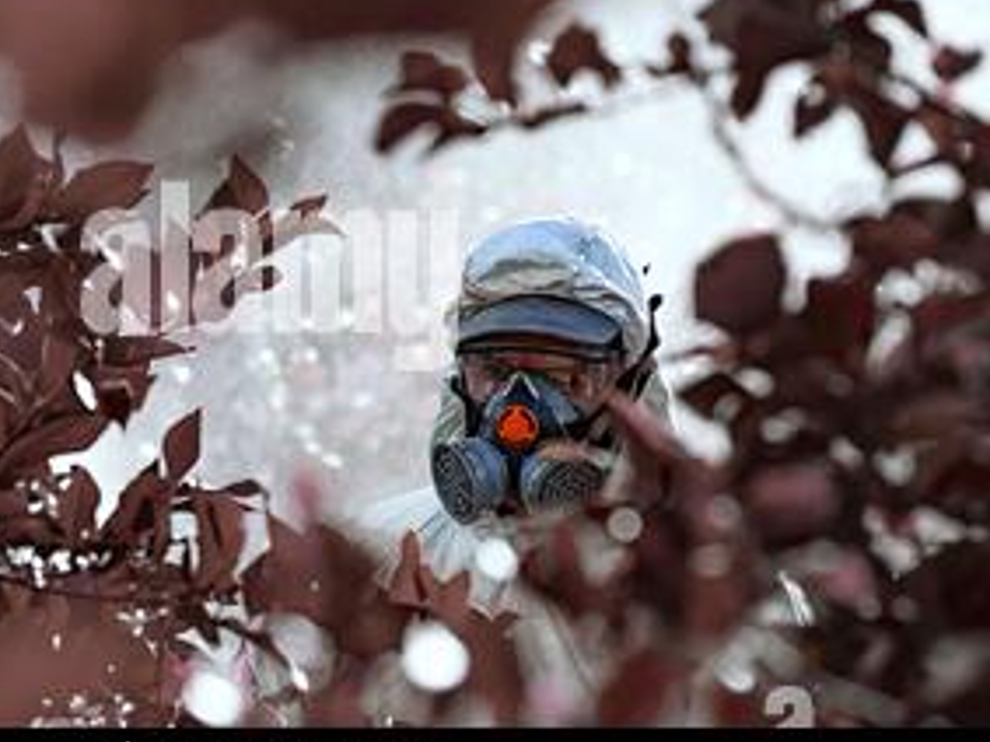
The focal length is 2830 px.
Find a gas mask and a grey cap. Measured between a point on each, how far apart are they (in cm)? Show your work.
Gas mask: at (519, 453), depth ≈ 283.2 cm
Grey cap: at (543, 323), depth ≈ 281.8 cm
Gap across the image ≈ 13.1 cm
Depth gap = 283.2 − 281.8 = 1.4 cm
Total distance = √(gap across the image² + depth gap²) = √(13.1² + 1.4²) = 13.2 cm
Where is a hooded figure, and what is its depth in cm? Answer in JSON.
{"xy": [529, 421], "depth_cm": 283.7}
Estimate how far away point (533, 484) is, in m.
2.799
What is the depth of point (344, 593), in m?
1.711
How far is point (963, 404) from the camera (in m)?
1.491
